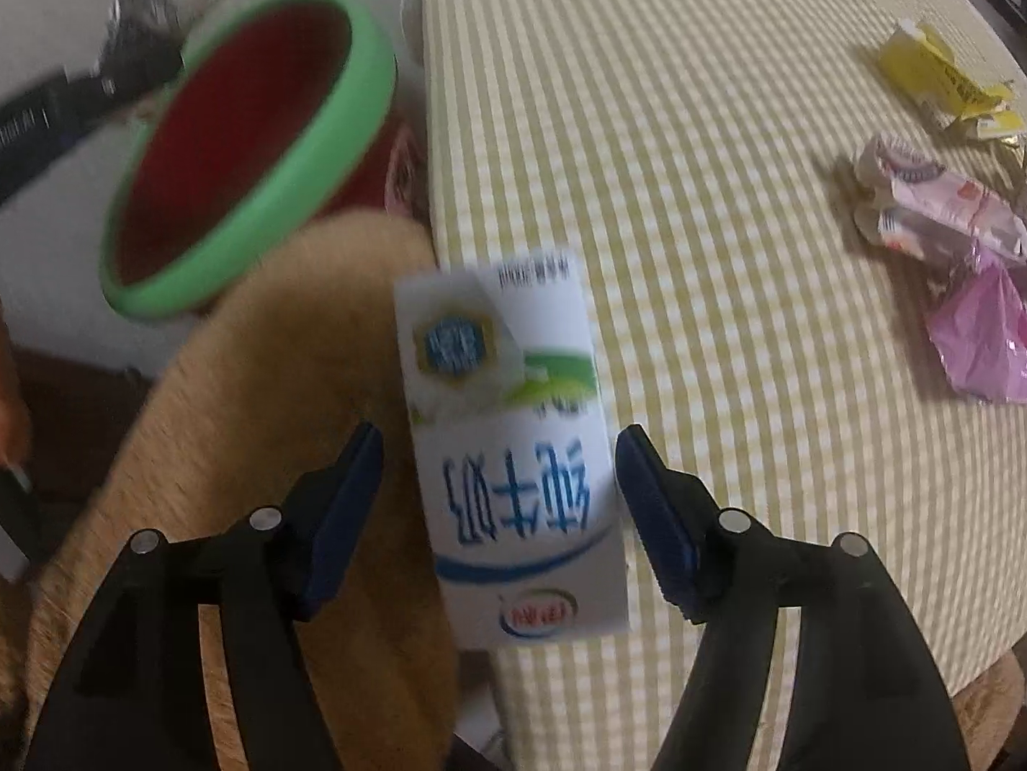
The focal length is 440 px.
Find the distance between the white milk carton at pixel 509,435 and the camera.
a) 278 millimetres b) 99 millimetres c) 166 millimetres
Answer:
b
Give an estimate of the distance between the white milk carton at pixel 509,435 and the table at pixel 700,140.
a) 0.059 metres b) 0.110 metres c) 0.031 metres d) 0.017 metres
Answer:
b
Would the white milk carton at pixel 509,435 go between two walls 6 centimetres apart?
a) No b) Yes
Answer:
b
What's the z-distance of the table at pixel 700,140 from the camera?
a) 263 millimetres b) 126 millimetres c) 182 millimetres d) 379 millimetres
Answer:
b
